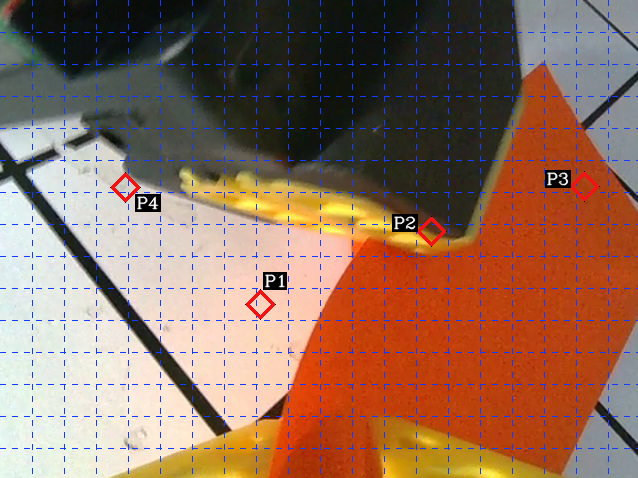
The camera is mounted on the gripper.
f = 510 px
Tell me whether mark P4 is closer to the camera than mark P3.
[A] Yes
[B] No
A
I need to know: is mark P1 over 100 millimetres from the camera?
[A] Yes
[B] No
A
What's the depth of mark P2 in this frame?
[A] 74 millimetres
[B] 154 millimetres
A
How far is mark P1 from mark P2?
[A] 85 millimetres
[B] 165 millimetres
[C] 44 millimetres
A
